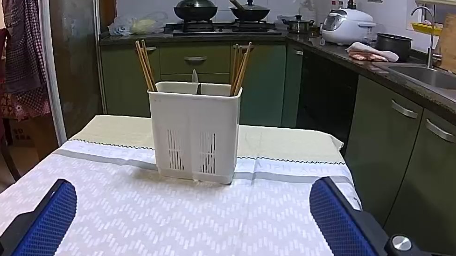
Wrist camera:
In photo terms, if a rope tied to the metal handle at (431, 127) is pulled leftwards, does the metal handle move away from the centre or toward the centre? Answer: toward the centre
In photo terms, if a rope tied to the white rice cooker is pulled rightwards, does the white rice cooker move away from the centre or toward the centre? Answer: away from the centre
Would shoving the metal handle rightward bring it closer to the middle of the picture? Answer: no
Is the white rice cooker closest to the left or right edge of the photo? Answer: right
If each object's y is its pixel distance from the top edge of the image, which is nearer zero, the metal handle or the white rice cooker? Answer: the white rice cooker
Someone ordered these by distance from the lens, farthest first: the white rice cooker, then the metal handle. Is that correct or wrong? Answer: correct
